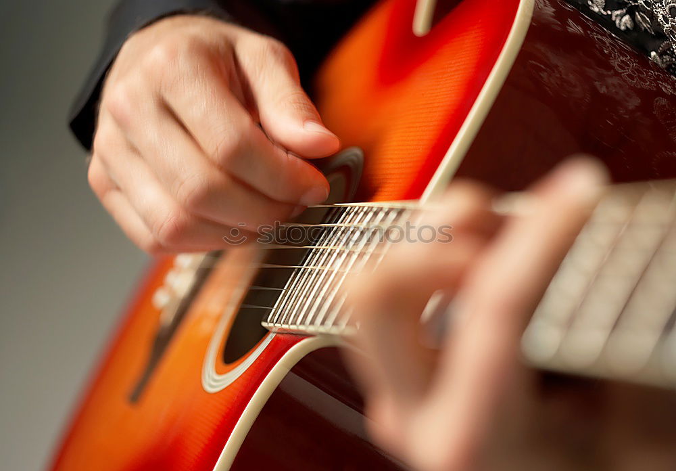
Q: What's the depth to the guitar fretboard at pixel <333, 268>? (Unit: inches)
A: 11.9
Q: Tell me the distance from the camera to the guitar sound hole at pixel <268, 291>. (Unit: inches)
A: 13.9
